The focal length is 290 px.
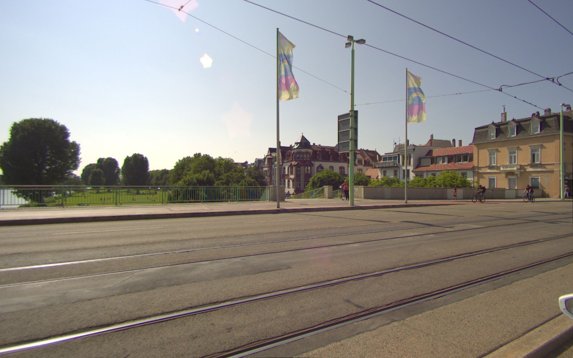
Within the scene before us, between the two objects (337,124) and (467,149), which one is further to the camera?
(467,149)

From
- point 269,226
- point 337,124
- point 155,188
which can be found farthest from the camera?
point 337,124

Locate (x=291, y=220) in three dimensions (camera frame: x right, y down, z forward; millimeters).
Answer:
(102, 1482, 11596)

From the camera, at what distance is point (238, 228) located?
923 centimetres

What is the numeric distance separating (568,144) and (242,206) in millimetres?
46416

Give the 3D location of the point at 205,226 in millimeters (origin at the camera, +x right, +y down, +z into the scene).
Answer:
(-2740, 1449, 9696)

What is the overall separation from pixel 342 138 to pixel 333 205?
16.3 ft

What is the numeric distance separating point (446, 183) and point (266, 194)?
27.0 m

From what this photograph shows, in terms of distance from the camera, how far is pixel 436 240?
7216mm

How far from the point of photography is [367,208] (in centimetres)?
1749

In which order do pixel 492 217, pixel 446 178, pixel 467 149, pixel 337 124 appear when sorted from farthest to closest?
pixel 467 149, pixel 446 178, pixel 337 124, pixel 492 217

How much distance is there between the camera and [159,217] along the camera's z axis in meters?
12.4

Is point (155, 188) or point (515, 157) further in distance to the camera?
point (515, 157)

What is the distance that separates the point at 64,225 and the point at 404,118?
2145cm

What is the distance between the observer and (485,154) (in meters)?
45.9

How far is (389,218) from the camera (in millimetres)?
12248

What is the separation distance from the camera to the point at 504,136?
142ft

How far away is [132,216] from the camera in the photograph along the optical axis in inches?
492

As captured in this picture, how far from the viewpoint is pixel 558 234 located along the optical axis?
8.60 m

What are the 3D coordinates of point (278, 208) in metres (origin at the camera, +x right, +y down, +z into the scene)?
(-0.56, 1.45, 16.12)

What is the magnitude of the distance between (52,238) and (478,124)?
54866 mm

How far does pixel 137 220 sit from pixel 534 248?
1211 cm

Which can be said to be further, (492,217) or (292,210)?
(292,210)
